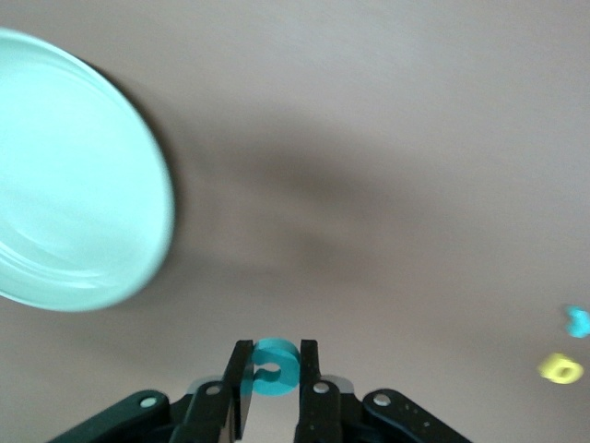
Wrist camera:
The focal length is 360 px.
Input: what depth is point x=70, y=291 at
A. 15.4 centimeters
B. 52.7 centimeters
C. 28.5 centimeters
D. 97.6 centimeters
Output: C
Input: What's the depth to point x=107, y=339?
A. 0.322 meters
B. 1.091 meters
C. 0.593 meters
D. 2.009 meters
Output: A
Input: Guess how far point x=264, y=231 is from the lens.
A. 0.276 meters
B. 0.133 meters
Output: A
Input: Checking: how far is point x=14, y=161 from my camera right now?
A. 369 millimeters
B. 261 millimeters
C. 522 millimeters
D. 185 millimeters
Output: B
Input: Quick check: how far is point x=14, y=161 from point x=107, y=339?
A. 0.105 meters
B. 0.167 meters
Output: B
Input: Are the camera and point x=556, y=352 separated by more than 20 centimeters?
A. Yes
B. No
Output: A
